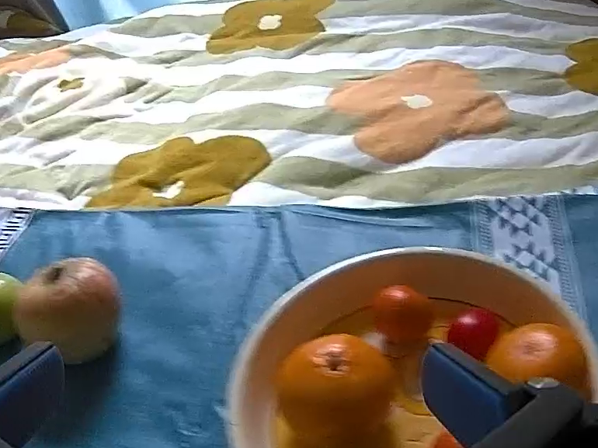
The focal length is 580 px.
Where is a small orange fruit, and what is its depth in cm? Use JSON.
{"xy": [336, 384], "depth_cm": 27.2}
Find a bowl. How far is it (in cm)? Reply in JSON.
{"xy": [457, 276], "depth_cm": 34.5}
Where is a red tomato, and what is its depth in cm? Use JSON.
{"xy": [474, 331], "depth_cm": 30.3}
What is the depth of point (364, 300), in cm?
36.1
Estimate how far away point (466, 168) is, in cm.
76.1
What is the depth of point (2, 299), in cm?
39.5
